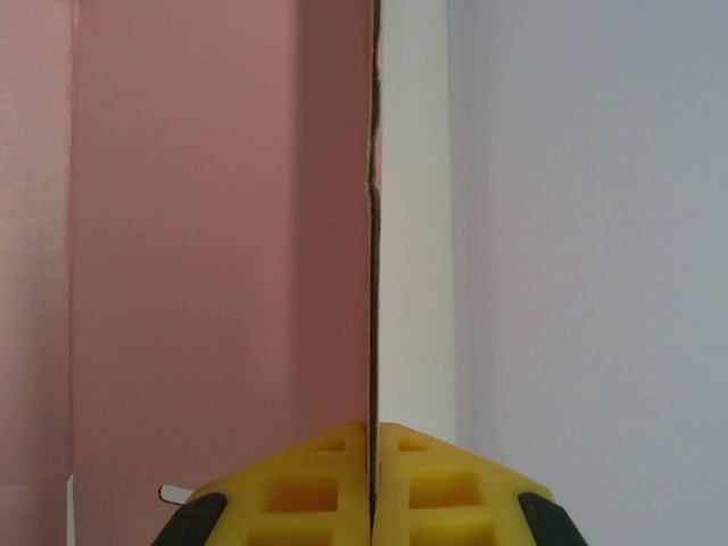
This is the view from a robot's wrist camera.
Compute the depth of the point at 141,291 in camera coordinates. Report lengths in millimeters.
Somewhere near 164 millimeters.
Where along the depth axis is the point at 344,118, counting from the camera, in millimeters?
About 184 millimeters from the camera.
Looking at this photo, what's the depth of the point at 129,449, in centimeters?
I'd say 15.9 centimeters.
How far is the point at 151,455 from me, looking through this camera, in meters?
It's about 0.160 meters away.
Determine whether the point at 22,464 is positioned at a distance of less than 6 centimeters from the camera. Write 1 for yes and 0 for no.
0
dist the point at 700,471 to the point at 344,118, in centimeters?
Close to 49.9 centimeters.
